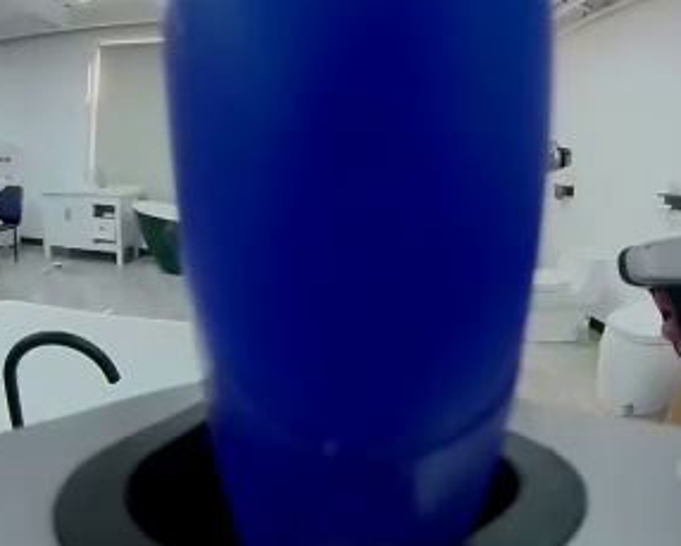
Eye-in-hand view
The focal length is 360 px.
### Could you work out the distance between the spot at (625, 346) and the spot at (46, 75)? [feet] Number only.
19

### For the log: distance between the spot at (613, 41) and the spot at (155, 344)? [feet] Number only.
12

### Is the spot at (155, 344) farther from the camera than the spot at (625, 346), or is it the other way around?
spot at (625, 346)

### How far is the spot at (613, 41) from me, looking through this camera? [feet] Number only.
7

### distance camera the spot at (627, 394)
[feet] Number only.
5

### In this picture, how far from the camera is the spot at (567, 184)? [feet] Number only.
10

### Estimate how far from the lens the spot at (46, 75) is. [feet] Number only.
10

